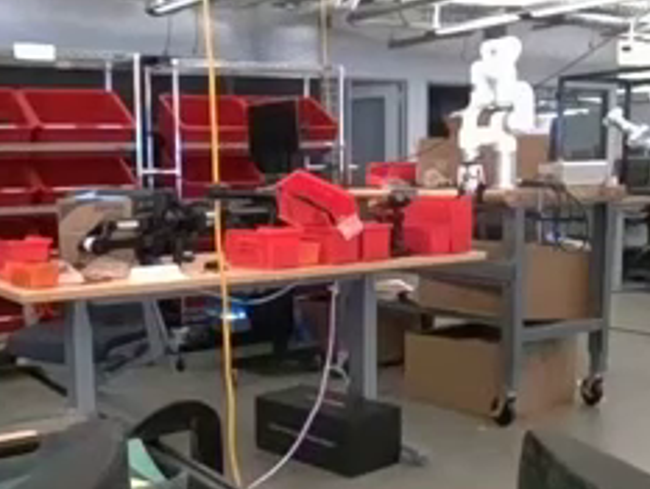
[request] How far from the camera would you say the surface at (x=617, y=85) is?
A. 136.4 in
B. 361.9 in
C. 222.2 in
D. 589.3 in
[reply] C. 222.2 in
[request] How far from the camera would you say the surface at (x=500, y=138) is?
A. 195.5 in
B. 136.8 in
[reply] B. 136.8 in
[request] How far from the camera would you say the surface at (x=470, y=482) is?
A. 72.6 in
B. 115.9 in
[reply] B. 115.9 in
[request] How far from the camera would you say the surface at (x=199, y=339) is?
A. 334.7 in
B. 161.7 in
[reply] B. 161.7 in
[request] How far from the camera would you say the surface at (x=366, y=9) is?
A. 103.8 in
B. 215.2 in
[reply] B. 215.2 in
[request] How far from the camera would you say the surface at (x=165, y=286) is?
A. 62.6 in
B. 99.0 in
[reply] B. 99.0 in
